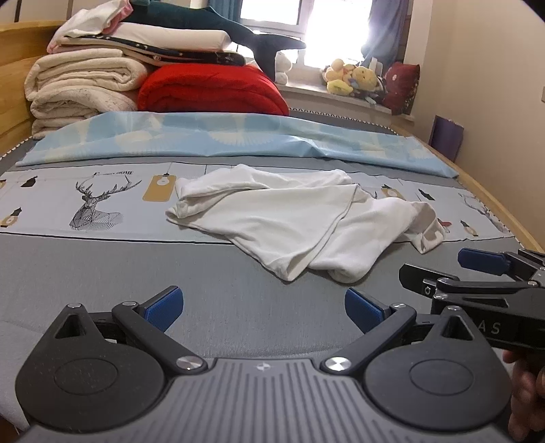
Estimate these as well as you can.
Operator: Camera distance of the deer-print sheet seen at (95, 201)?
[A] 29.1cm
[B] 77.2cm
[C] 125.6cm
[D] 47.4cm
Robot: D
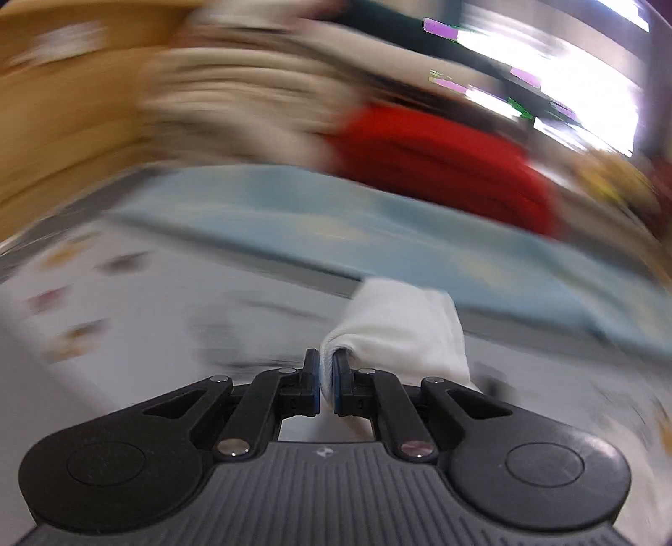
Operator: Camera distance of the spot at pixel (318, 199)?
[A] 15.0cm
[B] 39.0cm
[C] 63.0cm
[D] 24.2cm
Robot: C
